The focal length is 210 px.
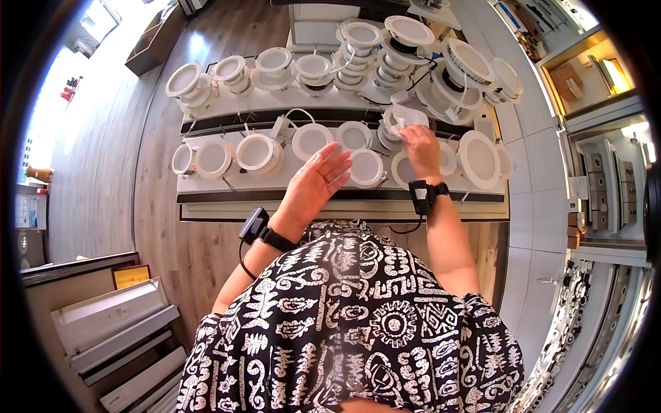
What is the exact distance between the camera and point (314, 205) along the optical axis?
0.379m

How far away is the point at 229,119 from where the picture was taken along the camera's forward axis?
0.477 meters

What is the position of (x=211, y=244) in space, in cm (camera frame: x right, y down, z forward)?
(-86.0, 19.5, 125.0)

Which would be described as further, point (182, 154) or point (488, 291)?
point (488, 291)

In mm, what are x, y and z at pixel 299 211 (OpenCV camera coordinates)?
(-63, -7, 349)

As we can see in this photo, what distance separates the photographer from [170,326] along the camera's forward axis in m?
1.084

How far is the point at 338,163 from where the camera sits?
374mm

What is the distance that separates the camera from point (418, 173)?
42.2 centimetres

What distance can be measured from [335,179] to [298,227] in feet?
0.367

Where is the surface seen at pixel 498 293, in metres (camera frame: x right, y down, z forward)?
(1.583, 0.769, 1.527)

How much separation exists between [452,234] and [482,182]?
251 millimetres

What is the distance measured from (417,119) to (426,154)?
12.3cm

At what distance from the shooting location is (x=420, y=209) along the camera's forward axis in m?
0.397

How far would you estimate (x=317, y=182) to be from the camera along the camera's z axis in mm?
382

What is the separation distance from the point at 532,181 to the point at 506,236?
1.971 feet

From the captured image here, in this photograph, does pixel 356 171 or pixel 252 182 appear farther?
pixel 356 171

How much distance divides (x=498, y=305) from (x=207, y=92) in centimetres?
263.9

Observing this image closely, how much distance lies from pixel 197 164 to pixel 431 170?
0.503 metres

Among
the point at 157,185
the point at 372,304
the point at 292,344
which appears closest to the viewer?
the point at 292,344

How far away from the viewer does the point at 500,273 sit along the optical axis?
5.084 feet

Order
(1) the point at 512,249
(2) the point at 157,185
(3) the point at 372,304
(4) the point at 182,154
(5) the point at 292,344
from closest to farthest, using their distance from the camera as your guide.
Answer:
(5) the point at 292,344 → (3) the point at 372,304 → (4) the point at 182,154 → (2) the point at 157,185 → (1) the point at 512,249

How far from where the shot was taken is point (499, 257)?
152.6cm
